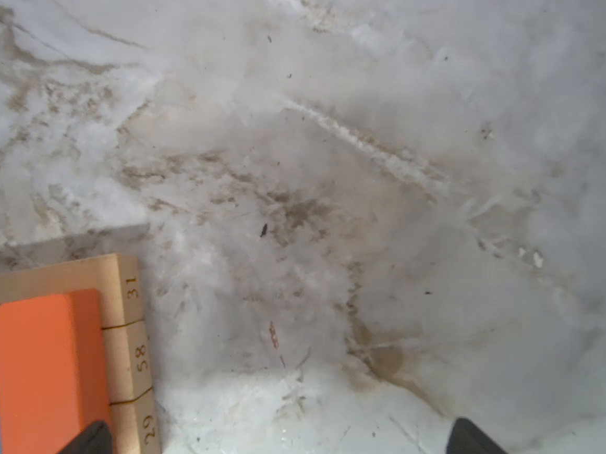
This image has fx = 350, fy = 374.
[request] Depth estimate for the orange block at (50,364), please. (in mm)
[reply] 111
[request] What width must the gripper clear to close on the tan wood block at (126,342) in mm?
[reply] 15
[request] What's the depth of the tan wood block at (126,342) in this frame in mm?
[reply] 125
